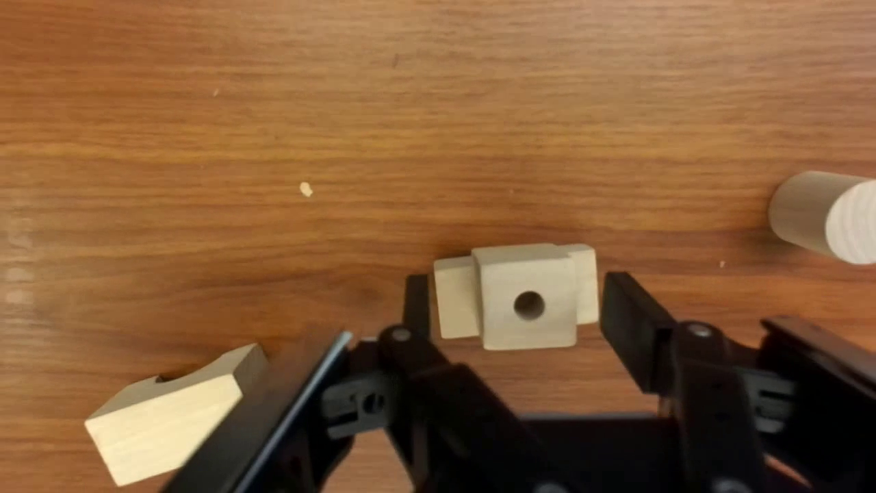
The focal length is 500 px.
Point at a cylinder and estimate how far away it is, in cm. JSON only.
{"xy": [822, 206], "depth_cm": 16.8}
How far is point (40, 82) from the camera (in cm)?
19.4
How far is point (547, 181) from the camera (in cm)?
19.9
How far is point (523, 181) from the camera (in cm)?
19.9
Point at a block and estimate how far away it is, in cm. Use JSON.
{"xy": [524, 272], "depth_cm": 16.4}
